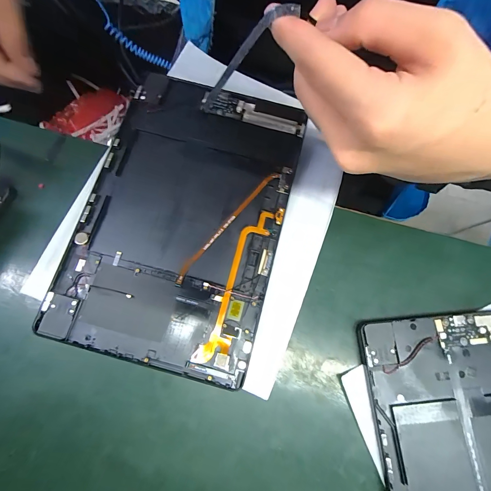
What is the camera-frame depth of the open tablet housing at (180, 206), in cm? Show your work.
Opposite edges: (206, 88), (128, 361)
Physical span parallel to the image plane: about 23.0 cm
Span in pixels = sqrt((206 - 128)^2 + (361 - 88)^2) = 284 px
Focal length: about 280 px
Distance = focal length * physical span / span in pixels = 280 * 23.0 / 284 = 22.7 cm
